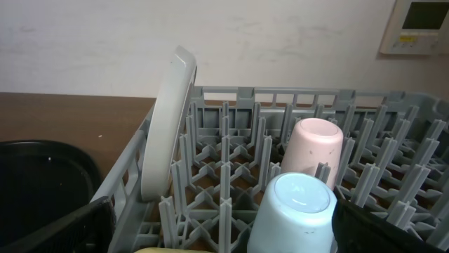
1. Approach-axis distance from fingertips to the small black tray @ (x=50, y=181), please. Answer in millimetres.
197 mm.
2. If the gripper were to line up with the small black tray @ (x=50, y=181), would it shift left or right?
Left.
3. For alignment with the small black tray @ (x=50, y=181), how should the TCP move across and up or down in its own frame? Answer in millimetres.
Left: 257 mm and down: 144 mm.
